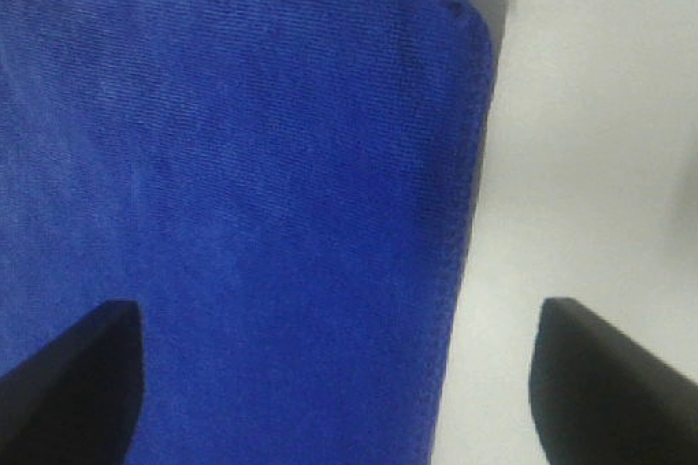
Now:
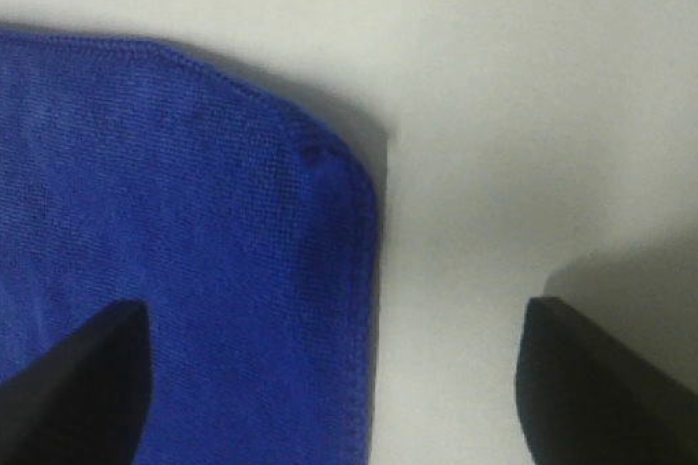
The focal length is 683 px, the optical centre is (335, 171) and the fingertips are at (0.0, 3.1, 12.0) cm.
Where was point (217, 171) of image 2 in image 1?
[342, 39]
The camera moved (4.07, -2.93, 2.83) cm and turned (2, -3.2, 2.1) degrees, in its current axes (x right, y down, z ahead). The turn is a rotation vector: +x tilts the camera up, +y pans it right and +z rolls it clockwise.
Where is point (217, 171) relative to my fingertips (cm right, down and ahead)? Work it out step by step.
In image 1: (342, 39)
Lens distortion: small
Corrected for the turn = (342, 39) rotated by (-2, 3.2, -2.1) degrees = (376, 62)
Disparity in x = 376 - 217 = 159 px
Pixels from centre = 376 - 335 = 41 px
Depth = (focal length × move right - pixels from centre × move ahead) / disparity = (683 × 4.07 - 41 × 2.83) / 159 = (2779.81 - 116.03) / 159 = 2663.78 / 159 = 16.8 cm
Right of the camera = (x - centre x) × depth / focal length = (217 - 335) × 16.8 / 683 = -2.9 cm
Down from the camera = (y - centre y) × depth / focal length = (171 - 171) × 16.8 / 683 = 0.0 cm
From the fingertips = (right, down, depth) - fingertips = (-2.9, 0.0, 16.8) - (0.0, 3.1, 12.0) = (-2.9, -3.1, 4.8) cm
Would the fingertips close on that exact spot? no
